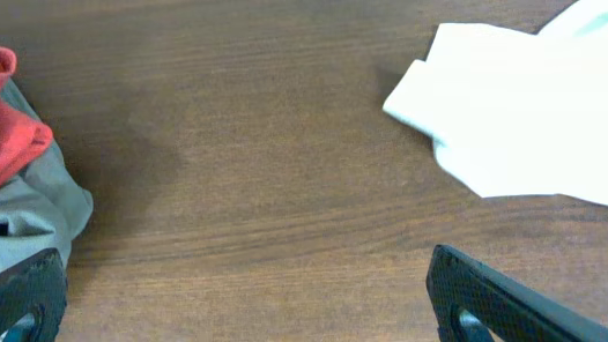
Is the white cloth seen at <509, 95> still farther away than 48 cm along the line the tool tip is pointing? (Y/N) N
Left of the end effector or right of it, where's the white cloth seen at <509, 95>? Right for the white cloth seen at <509, 95>.
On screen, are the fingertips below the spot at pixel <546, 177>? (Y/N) Y.
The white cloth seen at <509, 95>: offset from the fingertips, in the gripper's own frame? Move 21.4 cm right, 3.4 cm down and 22.1 cm forward.
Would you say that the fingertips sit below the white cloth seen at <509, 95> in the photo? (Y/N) Y.
